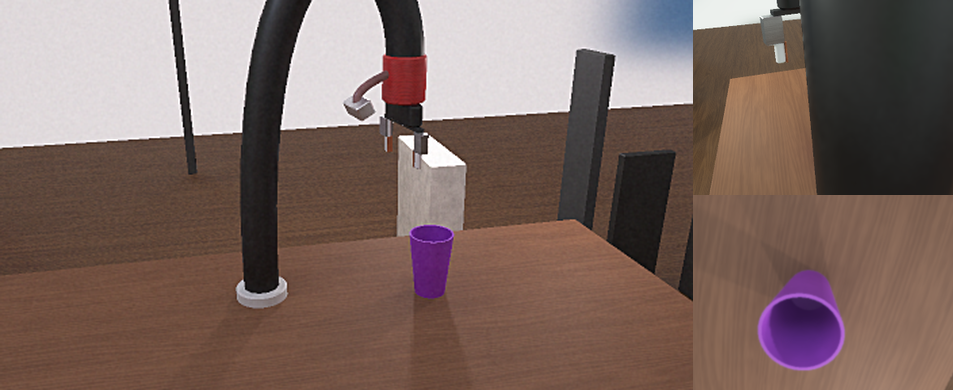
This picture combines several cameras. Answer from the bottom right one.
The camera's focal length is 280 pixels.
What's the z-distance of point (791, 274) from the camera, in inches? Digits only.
13.5
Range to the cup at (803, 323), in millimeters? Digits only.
325
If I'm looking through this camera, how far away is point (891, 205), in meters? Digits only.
0.312
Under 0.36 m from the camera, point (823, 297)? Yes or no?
yes
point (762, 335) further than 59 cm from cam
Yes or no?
no
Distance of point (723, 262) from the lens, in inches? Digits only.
13.4
